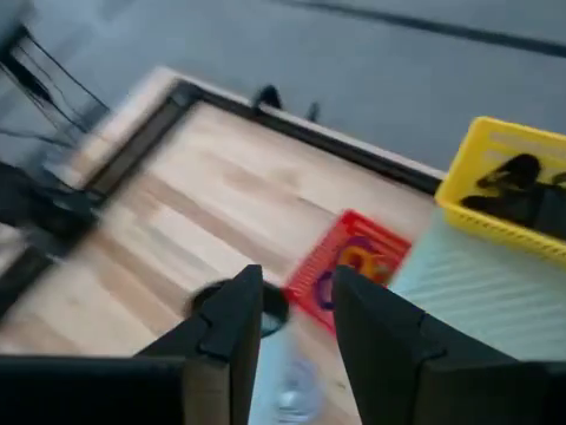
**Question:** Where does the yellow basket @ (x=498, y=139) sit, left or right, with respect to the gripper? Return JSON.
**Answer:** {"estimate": "right"}

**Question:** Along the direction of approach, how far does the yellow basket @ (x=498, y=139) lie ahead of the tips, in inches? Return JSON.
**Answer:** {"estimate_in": 11.5}

